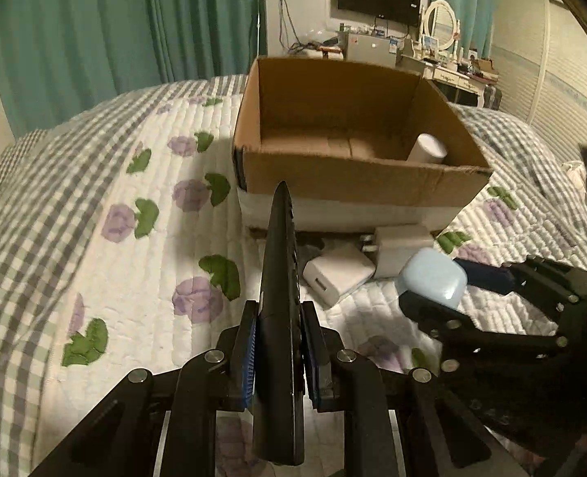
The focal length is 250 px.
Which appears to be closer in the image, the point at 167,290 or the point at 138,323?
the point at 138,323

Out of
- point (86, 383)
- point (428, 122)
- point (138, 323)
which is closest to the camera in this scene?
point (86, 383)

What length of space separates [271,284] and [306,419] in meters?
0.100

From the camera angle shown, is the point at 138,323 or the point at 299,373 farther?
the point at 138,323

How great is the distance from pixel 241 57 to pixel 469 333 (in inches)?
89.84

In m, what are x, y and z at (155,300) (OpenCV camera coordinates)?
(-0.109, 0.049, 0.175)

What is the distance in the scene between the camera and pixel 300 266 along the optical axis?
0.739 feet

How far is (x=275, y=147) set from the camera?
0.310 metres

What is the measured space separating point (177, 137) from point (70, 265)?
0.225 metres

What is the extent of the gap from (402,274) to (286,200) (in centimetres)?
9.0

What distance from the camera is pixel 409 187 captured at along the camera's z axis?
0.176 m

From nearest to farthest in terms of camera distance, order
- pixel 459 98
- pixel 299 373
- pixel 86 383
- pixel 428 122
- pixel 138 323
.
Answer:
pixel 299 373, pixel 86 383, pixel 138 323, pixel 428 122, pixel 459 98

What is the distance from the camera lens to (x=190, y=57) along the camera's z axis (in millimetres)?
1582

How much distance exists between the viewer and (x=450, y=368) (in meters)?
0.079

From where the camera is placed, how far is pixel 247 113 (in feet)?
0.645

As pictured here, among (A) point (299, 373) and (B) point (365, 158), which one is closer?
(A) point (299, 373)

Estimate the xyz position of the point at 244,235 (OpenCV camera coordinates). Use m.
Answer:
(-0.046, -0.003, 0.236)

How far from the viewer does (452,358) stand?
0.291ft

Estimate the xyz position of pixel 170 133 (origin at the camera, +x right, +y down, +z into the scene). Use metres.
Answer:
(-0.173, -0.152, 0.306)

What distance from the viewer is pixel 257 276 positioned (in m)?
0.210

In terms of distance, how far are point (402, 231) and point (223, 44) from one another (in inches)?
85.60

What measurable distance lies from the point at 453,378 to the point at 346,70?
0.322 m

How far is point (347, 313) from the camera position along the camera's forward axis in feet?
0.640
